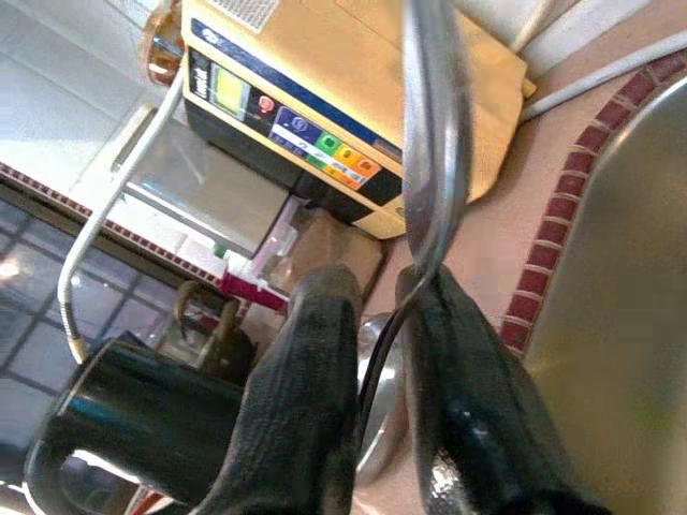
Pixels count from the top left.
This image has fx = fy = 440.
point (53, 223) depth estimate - 85.9 centimeters.
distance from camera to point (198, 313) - 74.7 centimeters.
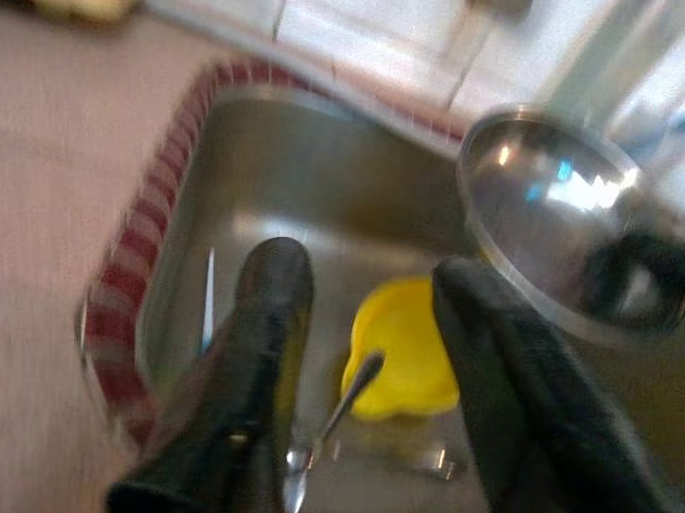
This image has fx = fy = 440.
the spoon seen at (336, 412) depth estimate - 32.1 centimeters.
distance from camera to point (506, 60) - 43.8 centimeters.
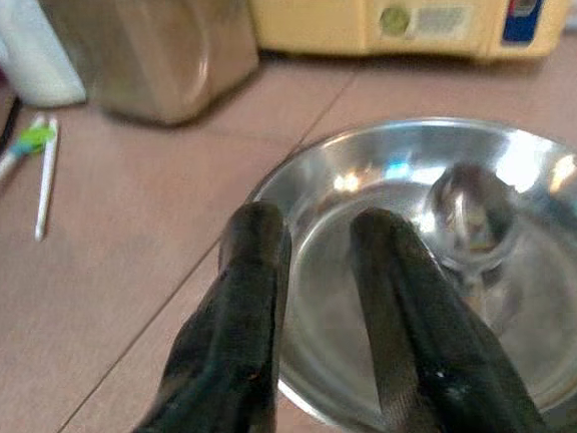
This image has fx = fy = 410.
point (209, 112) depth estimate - 31.2 centimeters.
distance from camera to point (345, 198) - 22.1 centimeters.
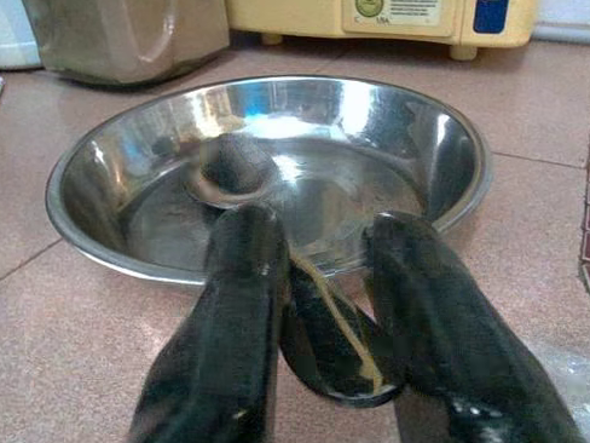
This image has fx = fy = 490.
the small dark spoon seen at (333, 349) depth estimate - 8.1 centimeters.
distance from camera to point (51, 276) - 18.3 centimeters.
